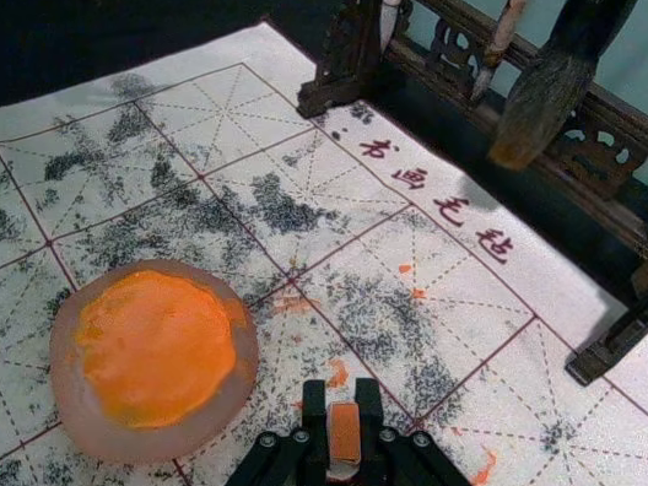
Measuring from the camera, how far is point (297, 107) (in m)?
0.366

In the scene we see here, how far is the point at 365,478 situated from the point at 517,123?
7.22 inches

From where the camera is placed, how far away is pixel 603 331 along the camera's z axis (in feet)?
0.890

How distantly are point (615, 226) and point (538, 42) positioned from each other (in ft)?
0.606

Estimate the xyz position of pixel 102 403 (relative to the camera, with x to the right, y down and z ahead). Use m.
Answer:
(-0.097, 0.070, 0.209)

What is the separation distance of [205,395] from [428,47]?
0.364 meters

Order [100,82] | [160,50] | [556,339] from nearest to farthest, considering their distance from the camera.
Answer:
[556,339]
[100,82]
[160,50]

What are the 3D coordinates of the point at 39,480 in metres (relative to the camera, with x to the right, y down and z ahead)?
(-0.120, 0.101, 0.202)

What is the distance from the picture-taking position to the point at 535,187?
337mm

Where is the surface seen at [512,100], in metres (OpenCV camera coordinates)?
(0.093, -0.071, 0.238)

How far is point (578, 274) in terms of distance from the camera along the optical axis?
0.294 meters

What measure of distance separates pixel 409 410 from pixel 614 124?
16.9 cm

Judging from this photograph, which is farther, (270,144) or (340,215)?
(270,144)

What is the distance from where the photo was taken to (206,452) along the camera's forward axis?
0.704 ft

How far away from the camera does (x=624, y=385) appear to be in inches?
9.93

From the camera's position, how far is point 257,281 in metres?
0.272

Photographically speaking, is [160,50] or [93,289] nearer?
[93,289]

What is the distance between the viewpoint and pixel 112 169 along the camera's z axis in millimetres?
314

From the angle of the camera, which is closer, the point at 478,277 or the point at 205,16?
the point at 478,277

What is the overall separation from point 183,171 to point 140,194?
33 millimetres

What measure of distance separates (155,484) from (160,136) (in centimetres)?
22.6

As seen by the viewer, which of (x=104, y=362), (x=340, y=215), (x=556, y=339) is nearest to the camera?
(x=104, y=362)

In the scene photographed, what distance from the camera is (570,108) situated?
22.6 centimetres
